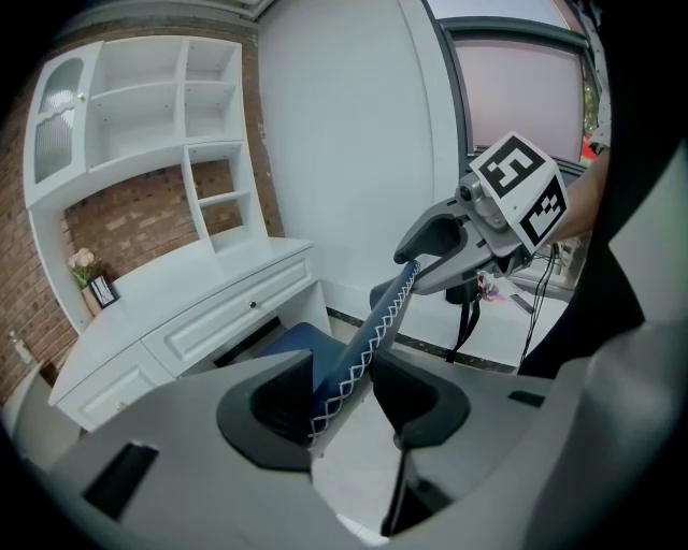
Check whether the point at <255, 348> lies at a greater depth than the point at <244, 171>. yep
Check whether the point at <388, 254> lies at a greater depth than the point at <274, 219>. nope
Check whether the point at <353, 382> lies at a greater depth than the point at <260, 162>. nope
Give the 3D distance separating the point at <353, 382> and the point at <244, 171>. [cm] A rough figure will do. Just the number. 96
